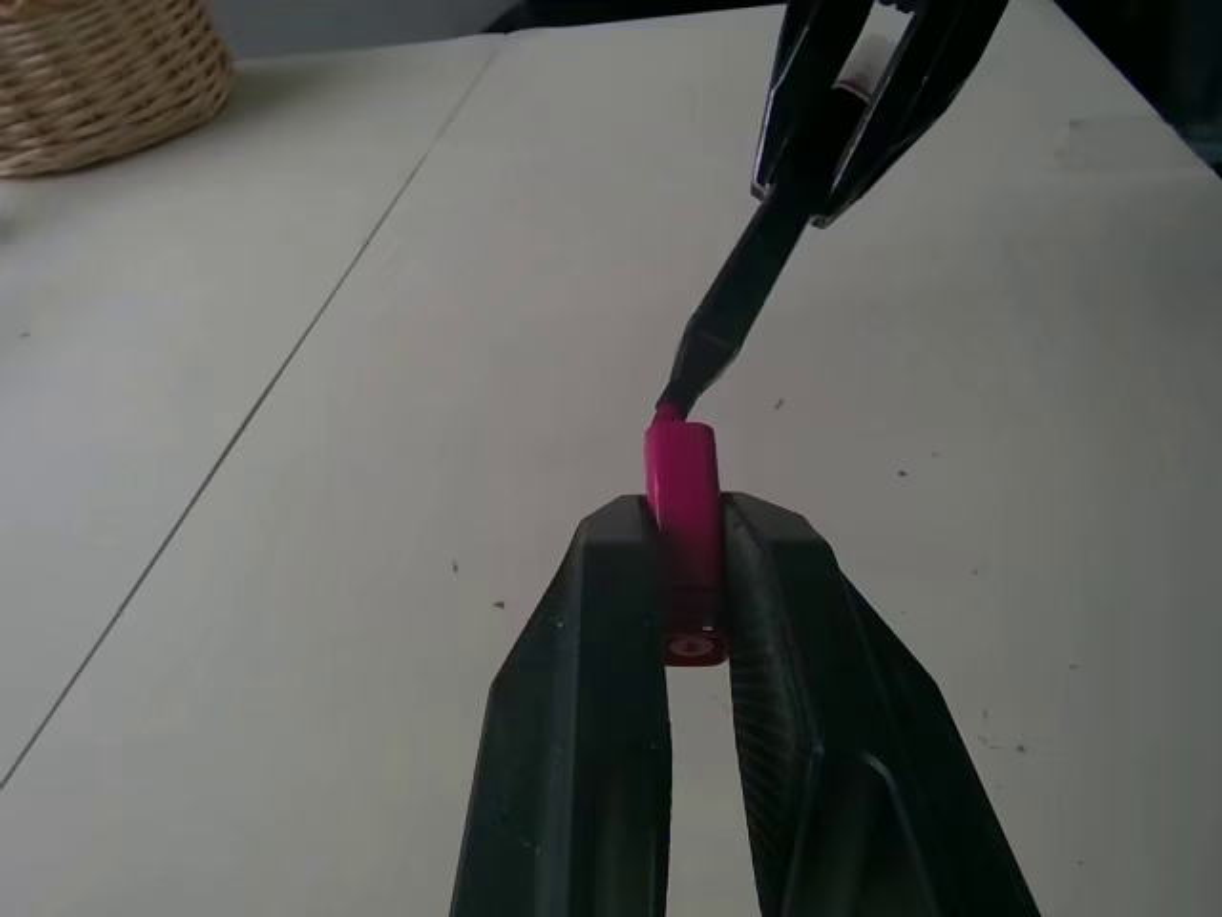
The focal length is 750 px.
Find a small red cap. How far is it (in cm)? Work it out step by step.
Position in the image: (680, 501)
Opposite edges: (678, 414), (691, 666)
Apparent size = sqrt((691 - 678)^2 + (666 - 414)^2) = 252 px
Actual size ≈ 3.3 cm
Distance = focal length * actual size / apparent size = 750 * 3.3 / 252 = 9.8 cm
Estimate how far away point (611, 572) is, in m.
0.08
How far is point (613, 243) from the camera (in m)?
0.31
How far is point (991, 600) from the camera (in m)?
0.17
